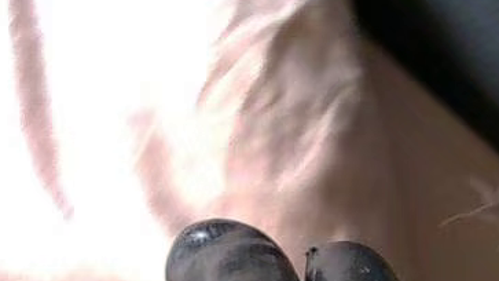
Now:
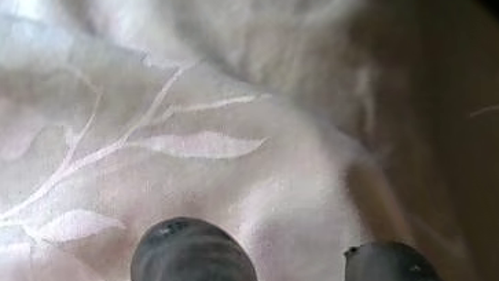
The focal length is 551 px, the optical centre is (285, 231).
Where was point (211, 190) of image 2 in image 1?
out of view
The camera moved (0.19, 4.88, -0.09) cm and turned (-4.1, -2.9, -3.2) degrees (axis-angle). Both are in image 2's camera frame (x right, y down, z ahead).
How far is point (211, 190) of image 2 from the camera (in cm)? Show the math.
Same point in image 1: out of view, so can't triangulate
Depth by eye ≈ 16.1 cm
